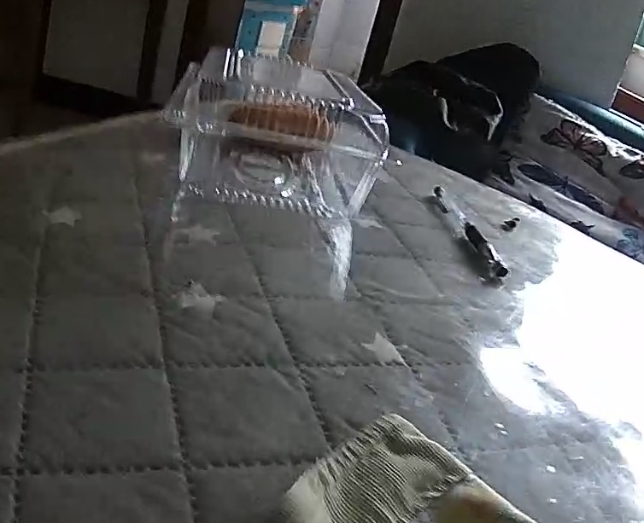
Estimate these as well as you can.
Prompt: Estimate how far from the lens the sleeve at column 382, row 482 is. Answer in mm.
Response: 198 millimetres

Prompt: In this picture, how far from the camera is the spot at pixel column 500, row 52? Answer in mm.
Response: 1790 millimetres

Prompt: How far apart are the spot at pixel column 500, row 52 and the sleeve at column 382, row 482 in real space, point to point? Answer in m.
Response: 1.818 metres

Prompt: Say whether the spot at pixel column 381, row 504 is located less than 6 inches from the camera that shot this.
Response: nope

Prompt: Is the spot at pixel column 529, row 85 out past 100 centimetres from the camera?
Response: yep

